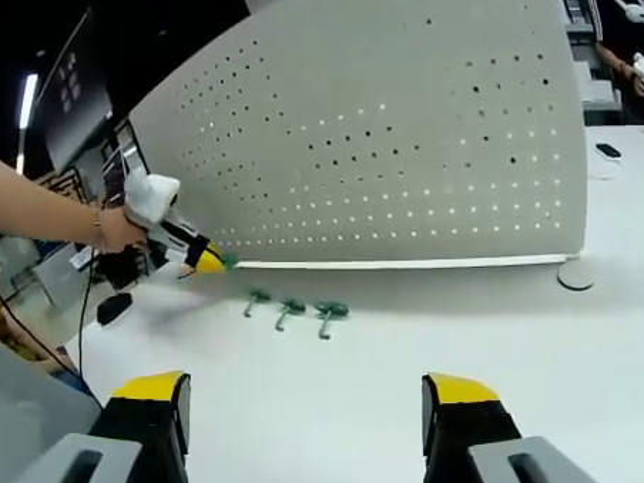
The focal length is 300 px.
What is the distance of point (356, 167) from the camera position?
35.0 cm

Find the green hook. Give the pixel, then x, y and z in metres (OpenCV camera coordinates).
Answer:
(228, 260), at (-0.144, 0.029, 0.452)

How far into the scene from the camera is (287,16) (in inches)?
11.02

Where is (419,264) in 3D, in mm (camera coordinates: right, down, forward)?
(127, 30, 377)

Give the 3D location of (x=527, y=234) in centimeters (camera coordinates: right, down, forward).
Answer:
(23.7, -0.7, 28.8)

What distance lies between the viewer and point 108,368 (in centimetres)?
35.1

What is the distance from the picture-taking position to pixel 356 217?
38.6cm

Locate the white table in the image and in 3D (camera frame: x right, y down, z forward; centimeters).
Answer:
(512, 356), at (16.6, 9.9, 20.9)

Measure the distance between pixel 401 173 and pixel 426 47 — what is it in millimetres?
145

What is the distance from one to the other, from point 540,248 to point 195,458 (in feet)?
1.378

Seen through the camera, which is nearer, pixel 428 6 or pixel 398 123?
pixel 428 6

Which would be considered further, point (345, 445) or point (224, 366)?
point (224, 366)

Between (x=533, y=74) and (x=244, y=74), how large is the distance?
13.62 inches

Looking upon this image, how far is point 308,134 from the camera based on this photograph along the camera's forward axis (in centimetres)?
35.6

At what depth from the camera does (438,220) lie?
33.7cm

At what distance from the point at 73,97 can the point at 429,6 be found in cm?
96.1

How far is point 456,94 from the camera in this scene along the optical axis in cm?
25.6

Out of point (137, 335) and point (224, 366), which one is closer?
point (224, 366)

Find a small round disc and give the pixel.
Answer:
(573, 274)

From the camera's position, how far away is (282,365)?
0.966 feet
